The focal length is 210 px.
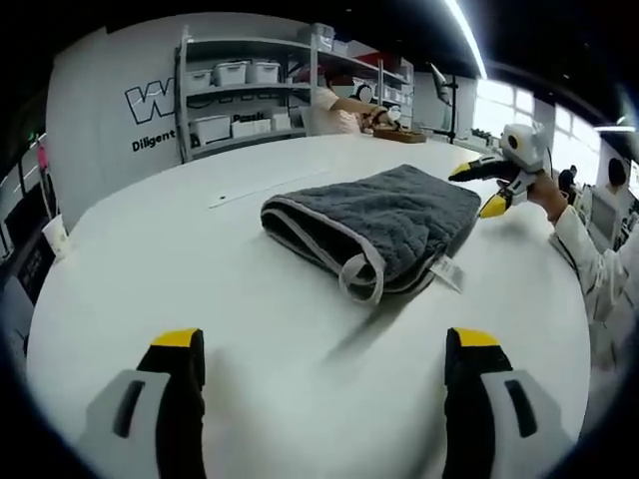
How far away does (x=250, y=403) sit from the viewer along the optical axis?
9.0cm

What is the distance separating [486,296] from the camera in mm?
151

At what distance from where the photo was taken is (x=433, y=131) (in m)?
1.727

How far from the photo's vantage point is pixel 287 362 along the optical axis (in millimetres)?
117

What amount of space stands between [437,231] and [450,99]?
2236 mm

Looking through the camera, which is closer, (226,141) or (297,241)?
(297,241)

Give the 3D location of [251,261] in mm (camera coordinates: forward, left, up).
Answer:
(203, 73, -22)

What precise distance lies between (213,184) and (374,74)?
4036 millimetres

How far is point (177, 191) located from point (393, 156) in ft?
2.253

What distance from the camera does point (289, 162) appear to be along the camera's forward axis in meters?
0.560

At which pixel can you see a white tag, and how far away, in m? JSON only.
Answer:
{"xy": [446, 272], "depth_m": 0.182}

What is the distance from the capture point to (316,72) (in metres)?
1.894

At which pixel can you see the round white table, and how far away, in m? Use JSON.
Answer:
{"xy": [149, 259], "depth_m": 0.198}

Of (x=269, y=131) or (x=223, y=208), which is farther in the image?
(x=269, y=131)

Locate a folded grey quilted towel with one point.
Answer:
(385, 224)

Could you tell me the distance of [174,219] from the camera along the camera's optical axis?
0.951ft

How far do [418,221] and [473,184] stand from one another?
437 millimetres

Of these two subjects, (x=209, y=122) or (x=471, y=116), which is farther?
(x=471, y=116)

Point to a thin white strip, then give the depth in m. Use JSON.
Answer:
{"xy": [260, 190], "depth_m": 0.374}

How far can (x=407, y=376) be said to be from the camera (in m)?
0.105

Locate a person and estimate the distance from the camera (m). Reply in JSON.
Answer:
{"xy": [335, 110], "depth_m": 1.268}

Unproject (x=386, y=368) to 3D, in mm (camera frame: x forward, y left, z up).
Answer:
(111, -40, -82)
